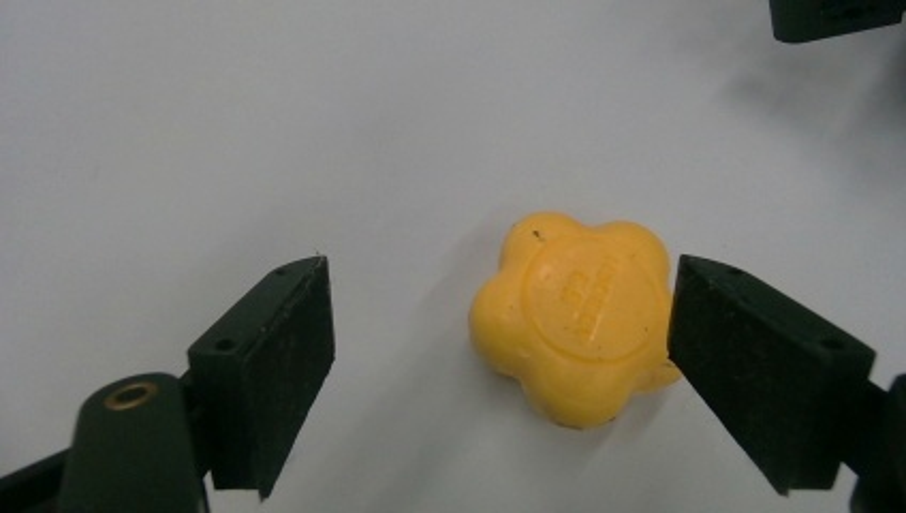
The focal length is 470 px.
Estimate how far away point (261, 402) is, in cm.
6.8
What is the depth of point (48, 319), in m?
0.166
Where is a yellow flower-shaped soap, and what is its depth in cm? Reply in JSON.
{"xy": [571, 308], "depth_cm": 12.9}
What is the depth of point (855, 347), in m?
0.062
